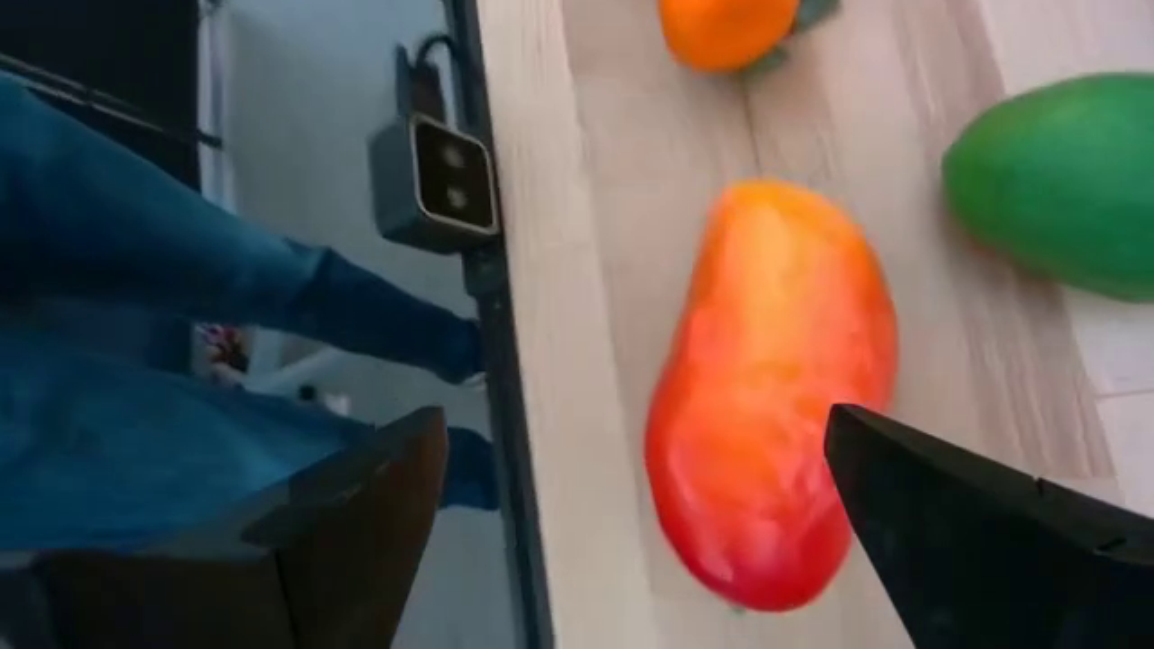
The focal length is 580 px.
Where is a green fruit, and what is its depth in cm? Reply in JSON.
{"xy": [1048, 168], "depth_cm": 13.0}
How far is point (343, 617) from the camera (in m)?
0.070
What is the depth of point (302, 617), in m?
0.061
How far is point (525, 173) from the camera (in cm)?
25.5
